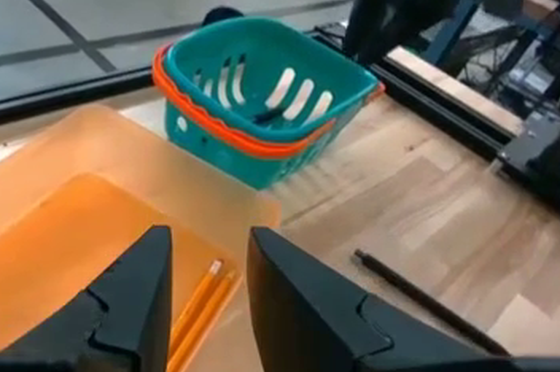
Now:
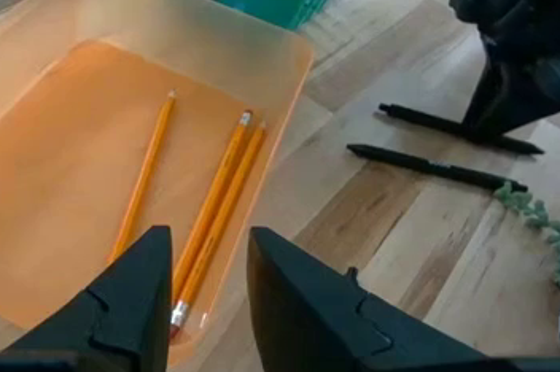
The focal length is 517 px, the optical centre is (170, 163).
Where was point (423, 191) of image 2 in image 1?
hidden
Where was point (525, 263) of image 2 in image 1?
out of view
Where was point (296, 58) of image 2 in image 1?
[265, 217]
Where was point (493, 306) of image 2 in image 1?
out of view
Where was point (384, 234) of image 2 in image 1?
out of view
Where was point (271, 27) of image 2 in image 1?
[244, 187]
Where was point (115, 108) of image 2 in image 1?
[96, 243]
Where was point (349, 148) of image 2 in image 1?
hidden
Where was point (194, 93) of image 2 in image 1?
[174, 234]
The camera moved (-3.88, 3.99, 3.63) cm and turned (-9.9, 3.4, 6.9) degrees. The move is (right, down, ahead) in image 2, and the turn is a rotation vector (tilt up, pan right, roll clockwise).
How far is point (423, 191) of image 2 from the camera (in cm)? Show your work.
Match in image 1: hidden, so can't triangulate
Depth by eye ≈ 38.3 cm
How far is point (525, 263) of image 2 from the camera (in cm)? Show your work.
Match in image 1: out of view, so can't triangulate
Depth by eye ≈ 35.6 cm
